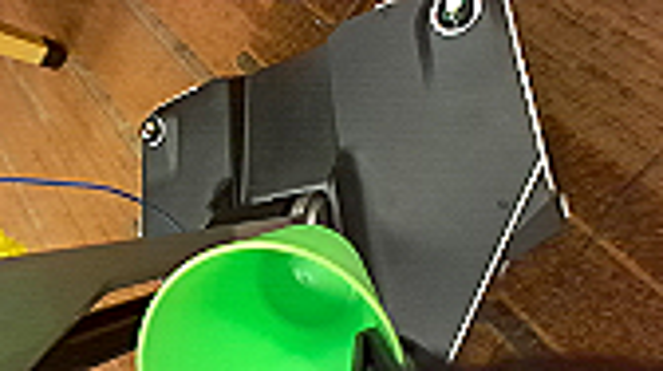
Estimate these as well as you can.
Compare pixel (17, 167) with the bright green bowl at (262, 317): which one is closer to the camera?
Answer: The bright green bowl at (262, 317)
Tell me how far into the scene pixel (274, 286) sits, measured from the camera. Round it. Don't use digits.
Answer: Seven inches
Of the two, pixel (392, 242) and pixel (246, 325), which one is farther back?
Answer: Pixel (392, 242)
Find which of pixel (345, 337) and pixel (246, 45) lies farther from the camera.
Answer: Pixel (246, 45)
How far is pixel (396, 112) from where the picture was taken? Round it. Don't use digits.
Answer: Seventeen inches
